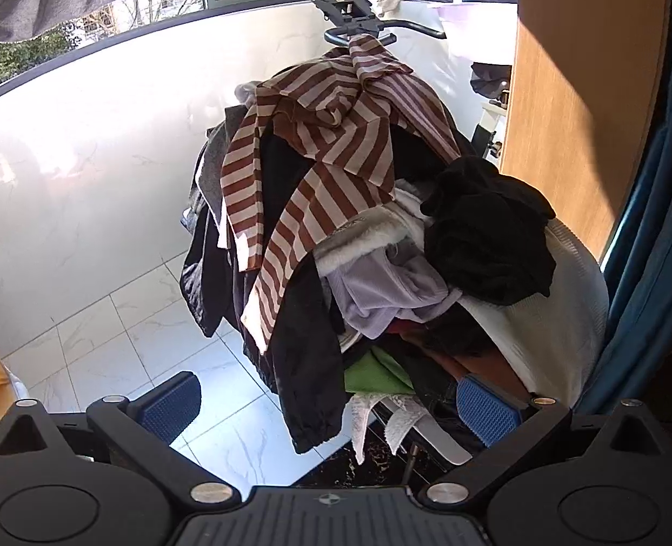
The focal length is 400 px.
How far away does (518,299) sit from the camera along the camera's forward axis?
1.738ft

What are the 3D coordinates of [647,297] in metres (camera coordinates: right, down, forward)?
(0.461, 0.034, 0.463)

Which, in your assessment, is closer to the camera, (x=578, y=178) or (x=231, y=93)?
(x=578, y=178)

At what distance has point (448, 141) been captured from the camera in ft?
2.095

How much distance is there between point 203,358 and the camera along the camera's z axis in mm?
1342

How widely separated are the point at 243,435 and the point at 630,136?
1.246 meters

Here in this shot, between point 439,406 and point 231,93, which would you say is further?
point 231,93

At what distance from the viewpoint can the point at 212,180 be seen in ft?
2.370

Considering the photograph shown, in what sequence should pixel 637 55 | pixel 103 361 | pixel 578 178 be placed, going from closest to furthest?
1. pixel 637 55
2. pixel 578 178
3. pixel 103 361

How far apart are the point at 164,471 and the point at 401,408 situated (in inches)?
23.07

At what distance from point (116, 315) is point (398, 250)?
138.3 centimetres

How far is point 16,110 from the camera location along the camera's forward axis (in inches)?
39.77

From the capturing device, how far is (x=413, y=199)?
57.2 centimetres

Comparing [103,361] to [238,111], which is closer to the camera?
[238,111]

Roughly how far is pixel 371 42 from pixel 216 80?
1071 mm

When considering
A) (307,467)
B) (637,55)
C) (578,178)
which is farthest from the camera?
(307,467)

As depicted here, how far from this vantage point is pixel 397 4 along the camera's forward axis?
1439 millimetres

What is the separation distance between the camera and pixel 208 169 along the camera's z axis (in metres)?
0.714

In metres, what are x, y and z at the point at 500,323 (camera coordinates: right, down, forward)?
(0.224, 0.068, 0.513)

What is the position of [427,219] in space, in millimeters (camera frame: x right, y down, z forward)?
(137, -80, 589)

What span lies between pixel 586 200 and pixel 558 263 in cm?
23.0

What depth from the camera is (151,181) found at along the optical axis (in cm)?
152.4

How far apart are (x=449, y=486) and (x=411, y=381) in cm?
53.0
